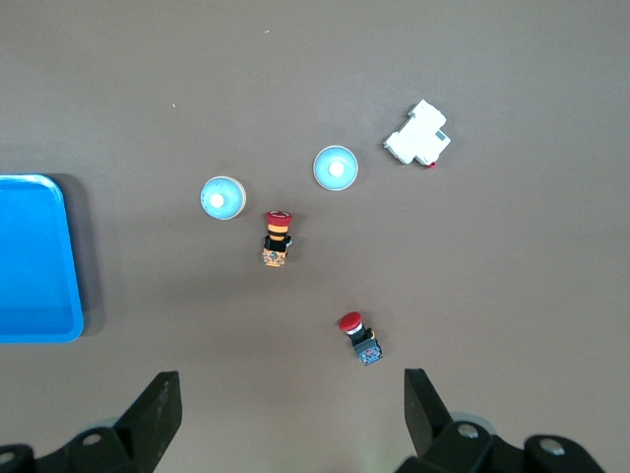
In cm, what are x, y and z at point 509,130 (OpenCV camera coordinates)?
(26.9, -15.0, 53.0)

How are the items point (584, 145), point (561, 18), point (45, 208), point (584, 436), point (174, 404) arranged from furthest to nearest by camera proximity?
point (584, 436), point (45, 208), point (584, 145), point (561, 18), point (174, 404)

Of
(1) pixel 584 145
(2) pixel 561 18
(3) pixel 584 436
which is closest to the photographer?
(2) pixel 561 18

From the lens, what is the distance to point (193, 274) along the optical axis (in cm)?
59.5

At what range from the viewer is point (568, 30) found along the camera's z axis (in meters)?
0.500

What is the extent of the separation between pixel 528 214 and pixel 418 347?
0.854 feet

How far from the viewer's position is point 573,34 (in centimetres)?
50.1

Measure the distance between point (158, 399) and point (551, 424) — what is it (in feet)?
2.339

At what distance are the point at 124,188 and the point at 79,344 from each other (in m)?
0.279

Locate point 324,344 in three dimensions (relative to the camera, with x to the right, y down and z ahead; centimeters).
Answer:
(1.1, 17.0, 61.1)

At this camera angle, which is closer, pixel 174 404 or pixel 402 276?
pixel 174 404

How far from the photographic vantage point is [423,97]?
527 mm

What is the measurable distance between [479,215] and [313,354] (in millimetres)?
335

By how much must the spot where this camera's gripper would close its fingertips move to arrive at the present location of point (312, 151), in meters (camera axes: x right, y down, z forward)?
(0.004, -0.185, 0.386)

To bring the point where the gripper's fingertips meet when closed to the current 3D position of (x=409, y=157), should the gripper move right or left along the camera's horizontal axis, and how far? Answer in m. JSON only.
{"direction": "right", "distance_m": 0.135}

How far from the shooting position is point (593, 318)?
584mm

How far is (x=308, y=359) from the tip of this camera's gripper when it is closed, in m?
0.474

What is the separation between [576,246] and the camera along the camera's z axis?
1.841 ft

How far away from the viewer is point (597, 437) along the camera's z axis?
628 mm

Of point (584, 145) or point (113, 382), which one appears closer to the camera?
point (584, 145)

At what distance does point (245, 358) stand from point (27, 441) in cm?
43.8

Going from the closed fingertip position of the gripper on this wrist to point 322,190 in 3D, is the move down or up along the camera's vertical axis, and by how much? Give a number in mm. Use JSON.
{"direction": "up", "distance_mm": 129}

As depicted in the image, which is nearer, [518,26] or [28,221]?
[518,26]

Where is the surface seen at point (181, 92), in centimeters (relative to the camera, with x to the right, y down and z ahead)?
(-19.3, -20.7, 53.8)

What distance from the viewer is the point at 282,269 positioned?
0.588m

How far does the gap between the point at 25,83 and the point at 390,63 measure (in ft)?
1.710

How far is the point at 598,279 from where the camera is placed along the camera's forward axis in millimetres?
570
